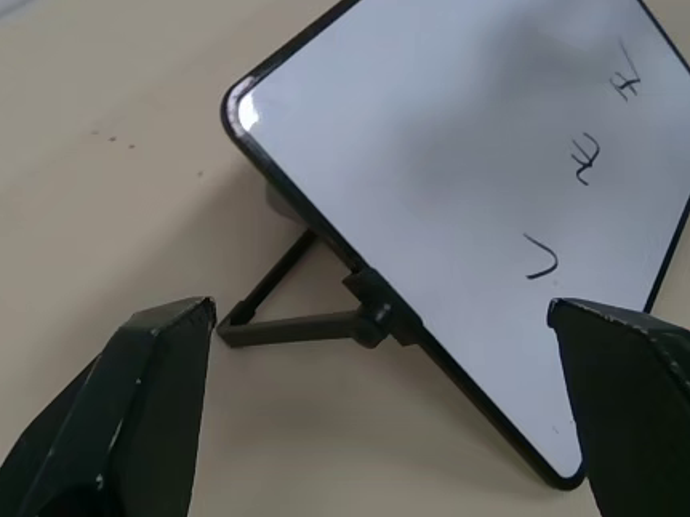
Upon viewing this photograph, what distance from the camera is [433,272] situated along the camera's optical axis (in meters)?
0.231

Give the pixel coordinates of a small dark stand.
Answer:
[301, 330]

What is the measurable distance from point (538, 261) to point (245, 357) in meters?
0.133

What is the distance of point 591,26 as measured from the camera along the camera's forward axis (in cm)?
31.4

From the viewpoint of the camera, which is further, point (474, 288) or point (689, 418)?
point (474, 288)

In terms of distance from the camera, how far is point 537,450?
0.238m

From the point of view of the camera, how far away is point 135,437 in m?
0.064

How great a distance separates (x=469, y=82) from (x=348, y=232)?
96 mm

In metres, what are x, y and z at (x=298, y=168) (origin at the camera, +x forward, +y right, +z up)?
(0.204, -0.015, 0.029)

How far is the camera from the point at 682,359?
7.3 cm

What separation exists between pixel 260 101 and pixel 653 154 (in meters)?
0.220

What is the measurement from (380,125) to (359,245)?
0.047m

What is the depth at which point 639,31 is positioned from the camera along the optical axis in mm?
338

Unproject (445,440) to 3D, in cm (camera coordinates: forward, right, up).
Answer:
(25.0, 4.0, -7.3)

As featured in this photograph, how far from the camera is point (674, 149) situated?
0.334m

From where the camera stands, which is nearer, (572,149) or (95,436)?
(95,436)

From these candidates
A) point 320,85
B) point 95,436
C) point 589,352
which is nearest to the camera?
point 95,436

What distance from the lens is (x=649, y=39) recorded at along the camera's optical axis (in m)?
0.341
